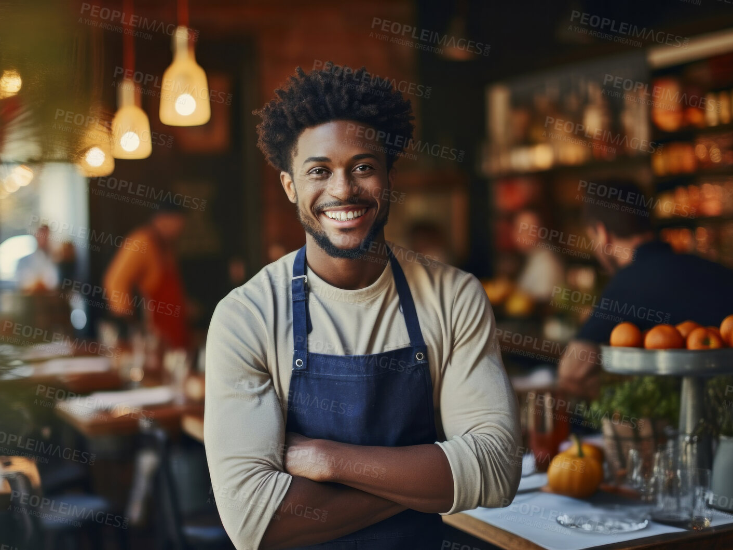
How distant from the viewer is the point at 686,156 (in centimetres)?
517

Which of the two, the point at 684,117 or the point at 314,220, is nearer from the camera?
the point at 314,220

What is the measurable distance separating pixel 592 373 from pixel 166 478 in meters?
1.61

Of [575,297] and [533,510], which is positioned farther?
[575,297]

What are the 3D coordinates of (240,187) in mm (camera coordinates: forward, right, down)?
(6995, -1052, -730)

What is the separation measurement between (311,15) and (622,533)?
566 cm

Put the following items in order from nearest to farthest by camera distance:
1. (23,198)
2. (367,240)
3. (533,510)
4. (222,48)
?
(367,240) < (533,510) < (23,198) < (222,48)

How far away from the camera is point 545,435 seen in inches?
103

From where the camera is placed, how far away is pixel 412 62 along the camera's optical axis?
701 centimetres

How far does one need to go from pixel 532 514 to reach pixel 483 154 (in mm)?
5136

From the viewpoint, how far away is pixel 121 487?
457cm

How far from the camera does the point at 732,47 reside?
4.87 meters

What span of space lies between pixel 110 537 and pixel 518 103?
4582 mm

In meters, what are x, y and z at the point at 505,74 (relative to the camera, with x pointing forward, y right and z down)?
(6.81, 1.13, -1.62)

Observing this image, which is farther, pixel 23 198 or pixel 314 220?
pixel 23 198

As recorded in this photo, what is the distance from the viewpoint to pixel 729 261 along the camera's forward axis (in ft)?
16.2

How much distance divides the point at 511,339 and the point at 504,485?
4.36m

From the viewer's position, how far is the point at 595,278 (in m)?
6.12

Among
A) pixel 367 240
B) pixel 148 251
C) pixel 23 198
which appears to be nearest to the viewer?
pixel 367 240

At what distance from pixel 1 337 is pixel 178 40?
6.12ft

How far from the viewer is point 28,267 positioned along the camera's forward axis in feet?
19.4

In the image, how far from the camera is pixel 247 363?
69.4 inches

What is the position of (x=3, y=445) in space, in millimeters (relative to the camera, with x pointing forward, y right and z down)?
(2485, -1074, 506)
